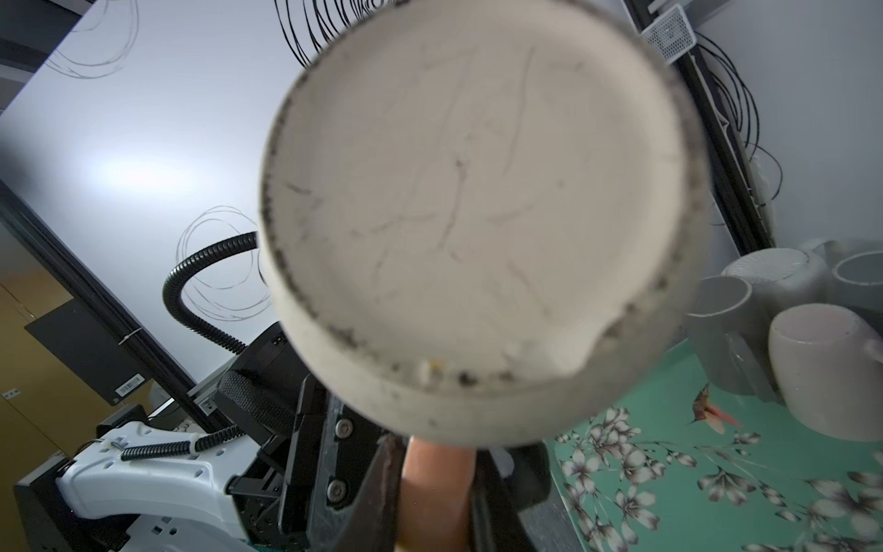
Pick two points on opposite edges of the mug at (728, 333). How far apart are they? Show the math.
Actual size ≈ 13.3 cm
Edge pixels: (722, 276), (735, 393)
Size in pixels = √((735 − 722)² + (393 − 276)²) = 118 px
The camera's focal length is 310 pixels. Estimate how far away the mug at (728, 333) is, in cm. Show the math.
Depth = focal length × actual size ÷ size in pixels = 310 × 13.3 ÷ 118 = 34.9 cm
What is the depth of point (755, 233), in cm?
51.2
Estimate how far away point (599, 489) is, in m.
0.388
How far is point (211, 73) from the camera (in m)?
0.500
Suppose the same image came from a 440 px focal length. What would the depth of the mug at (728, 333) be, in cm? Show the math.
Depth = focal length × actual size ÷ size in pixels = 440 × 13.3 ÷ 118 = 49.6 cm
